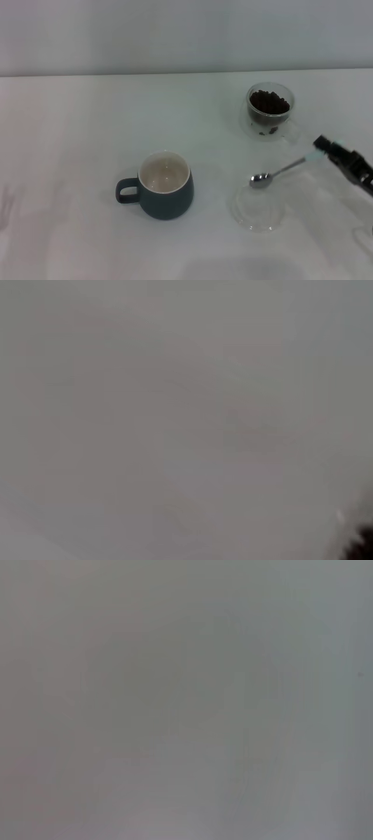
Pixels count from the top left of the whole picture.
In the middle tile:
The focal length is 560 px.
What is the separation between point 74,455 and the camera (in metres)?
0.531

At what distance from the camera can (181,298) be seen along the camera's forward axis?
1.453 ft

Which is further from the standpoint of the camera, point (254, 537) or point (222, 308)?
point (254, 537)

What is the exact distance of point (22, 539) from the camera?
592mm

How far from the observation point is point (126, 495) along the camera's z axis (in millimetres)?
543

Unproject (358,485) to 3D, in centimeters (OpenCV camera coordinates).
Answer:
(15.2, 5.8, 49.1)

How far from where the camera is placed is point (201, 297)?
439 mm

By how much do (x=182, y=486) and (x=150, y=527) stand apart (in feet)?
0.194

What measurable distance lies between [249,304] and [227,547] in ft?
0.800

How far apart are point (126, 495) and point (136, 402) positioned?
0.331ft

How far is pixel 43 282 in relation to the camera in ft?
1.493

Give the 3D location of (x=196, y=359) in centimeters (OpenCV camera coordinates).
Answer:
(0.8, -5.0, 46.5)

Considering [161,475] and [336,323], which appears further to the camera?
[161,475]

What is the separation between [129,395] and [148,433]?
0.130ft

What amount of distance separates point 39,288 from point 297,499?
11.22 inches

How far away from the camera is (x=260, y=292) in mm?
430

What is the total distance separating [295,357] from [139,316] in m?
0.130

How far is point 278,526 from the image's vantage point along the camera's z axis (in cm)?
52.8

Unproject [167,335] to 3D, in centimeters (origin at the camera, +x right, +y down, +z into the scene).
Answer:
(-1.5, -6.9, 45.9)

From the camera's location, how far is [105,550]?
0.581m
